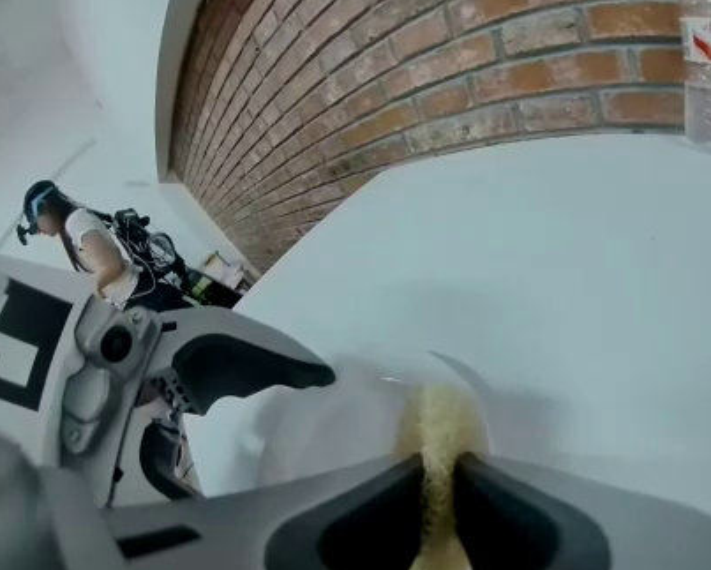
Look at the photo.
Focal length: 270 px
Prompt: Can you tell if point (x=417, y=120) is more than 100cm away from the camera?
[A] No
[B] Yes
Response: A

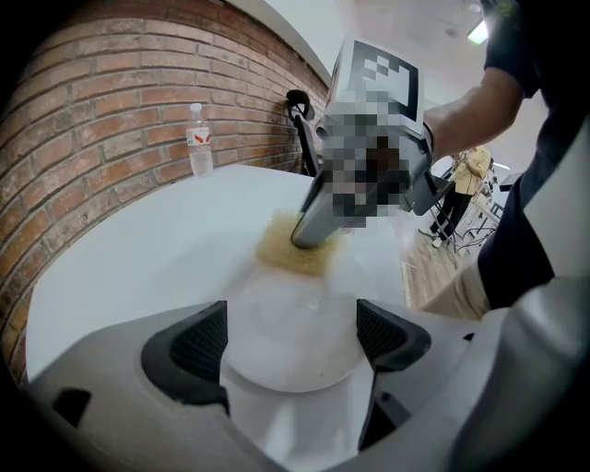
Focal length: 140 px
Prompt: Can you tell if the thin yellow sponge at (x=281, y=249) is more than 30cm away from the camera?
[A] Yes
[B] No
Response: B

